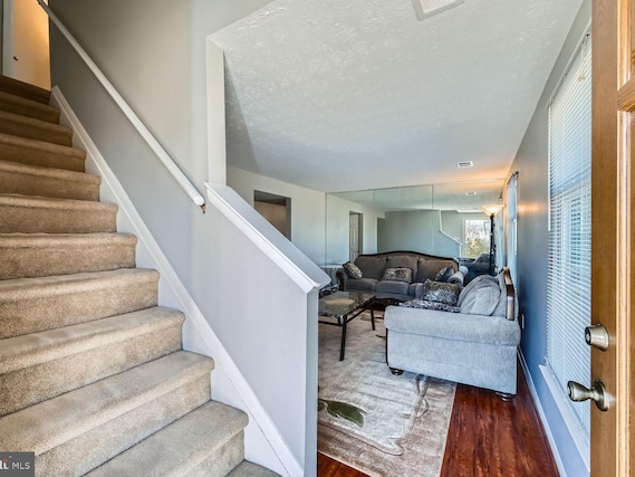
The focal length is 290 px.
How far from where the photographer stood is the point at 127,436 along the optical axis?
3.71 ft

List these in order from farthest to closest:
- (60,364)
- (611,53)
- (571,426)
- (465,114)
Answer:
(465,114) → (571,426) → (60,364) → (611,53)

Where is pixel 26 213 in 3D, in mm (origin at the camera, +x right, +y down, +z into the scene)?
(-1529, -129, 1522)

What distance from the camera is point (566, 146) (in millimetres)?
1589

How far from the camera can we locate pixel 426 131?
2816 mm

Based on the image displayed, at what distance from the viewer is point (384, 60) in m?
1.70

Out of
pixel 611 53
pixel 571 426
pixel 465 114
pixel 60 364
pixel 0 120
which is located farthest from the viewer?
pixel 465 114

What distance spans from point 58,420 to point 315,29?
191 centimetres

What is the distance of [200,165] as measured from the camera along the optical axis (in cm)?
154

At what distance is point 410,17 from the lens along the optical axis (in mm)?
1362

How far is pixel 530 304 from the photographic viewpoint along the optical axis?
2.56 m

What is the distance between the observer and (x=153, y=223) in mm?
1741

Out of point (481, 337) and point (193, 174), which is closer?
point (193, 174)

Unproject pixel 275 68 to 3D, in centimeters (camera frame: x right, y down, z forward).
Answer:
(-26, -105, 181)

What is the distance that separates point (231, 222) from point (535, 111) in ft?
8.28

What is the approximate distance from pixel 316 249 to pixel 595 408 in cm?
559

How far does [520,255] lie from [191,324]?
3.35m

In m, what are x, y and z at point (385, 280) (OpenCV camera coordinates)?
(1.30, 0.81, 5.62)

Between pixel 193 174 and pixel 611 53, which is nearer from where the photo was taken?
pixel 611 53

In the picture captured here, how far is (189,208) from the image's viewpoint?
158cm

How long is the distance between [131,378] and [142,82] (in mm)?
1634

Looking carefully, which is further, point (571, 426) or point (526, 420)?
point (526, 420)

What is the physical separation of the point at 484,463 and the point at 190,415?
1.61 meters
